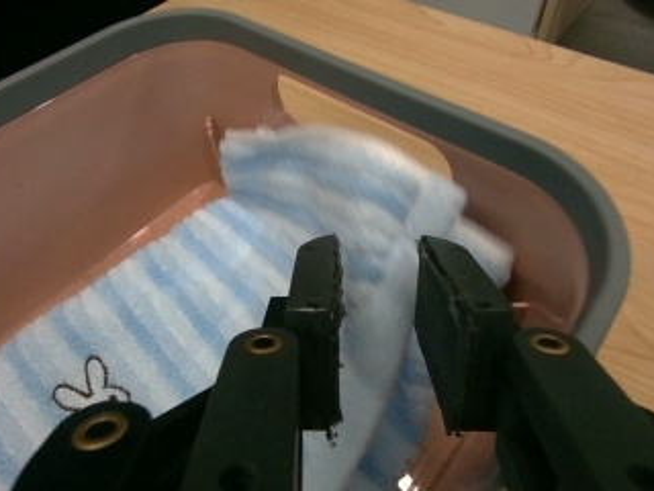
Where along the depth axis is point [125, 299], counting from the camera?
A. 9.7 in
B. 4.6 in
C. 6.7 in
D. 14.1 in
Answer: C
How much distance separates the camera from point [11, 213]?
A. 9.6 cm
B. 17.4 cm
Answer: B
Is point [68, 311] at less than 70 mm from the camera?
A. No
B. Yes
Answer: A
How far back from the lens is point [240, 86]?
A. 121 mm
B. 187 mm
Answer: B
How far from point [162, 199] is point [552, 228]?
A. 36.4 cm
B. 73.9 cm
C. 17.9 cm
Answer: C
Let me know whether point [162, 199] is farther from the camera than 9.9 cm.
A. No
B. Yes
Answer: B
